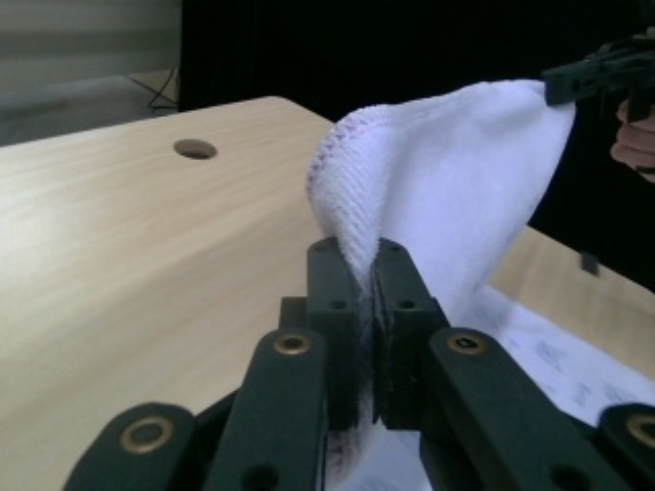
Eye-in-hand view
### the camera and the spot at pixel (531, 238) more than 20cm apart? Return a boolean.
True

### Tell me whether the spot at pixel (170, 240) is closer to the camera than the spot at pixel (553, 19). Return a boolean.
True

### Can you tell me whether the spot at pixel (437, 381) or the spot at pixel (31, 334) is closer to the camera?
spot at pixel (437, 381)

### I'd like the distance from the camera to the spot at pixel (383, 285). (Unit: cm) Leave out the unit.
9

